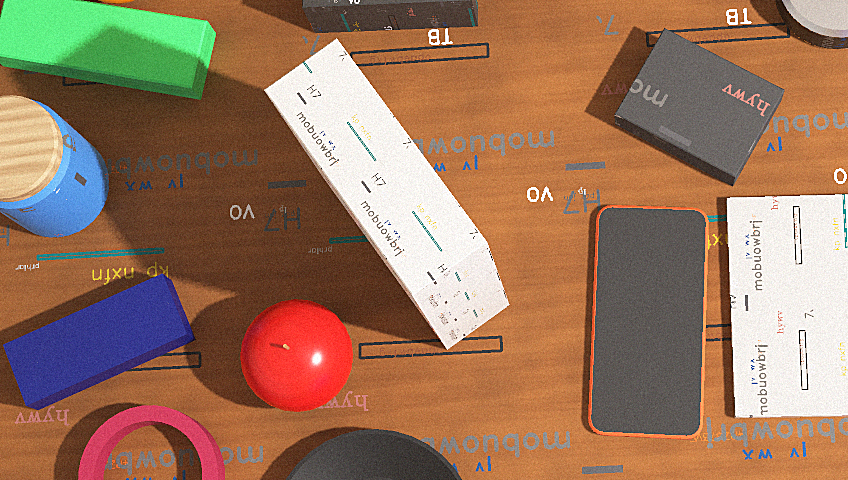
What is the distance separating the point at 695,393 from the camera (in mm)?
1239

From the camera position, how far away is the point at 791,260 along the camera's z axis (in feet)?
4.10

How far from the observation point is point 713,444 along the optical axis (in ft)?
4.07

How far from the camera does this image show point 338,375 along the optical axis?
1.23 meters

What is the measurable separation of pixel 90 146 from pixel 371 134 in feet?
0.97

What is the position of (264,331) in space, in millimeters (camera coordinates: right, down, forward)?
(-106, 61, 1220)

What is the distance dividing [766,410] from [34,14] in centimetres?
58.8

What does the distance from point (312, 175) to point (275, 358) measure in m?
0.16

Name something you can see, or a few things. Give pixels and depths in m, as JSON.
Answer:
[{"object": "block", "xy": [107, 45], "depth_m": 1.309}]

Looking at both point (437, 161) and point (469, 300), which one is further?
point (437, 161)

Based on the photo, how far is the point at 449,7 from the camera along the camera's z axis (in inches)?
50.17

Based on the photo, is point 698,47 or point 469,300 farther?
point 698,47

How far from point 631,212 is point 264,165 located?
26.4 centimetres

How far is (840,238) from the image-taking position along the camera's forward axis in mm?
1249

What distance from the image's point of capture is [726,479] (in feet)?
4.05

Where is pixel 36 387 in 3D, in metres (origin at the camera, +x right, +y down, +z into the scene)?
(-0.269, 0.102, 1.269)

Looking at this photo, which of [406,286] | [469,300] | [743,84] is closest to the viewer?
[406,286]

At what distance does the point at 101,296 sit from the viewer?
4.283ft
